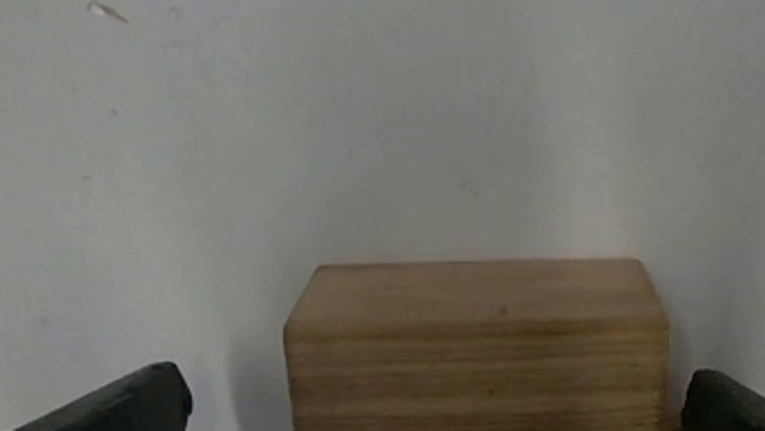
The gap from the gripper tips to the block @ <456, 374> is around 1.3 cm.
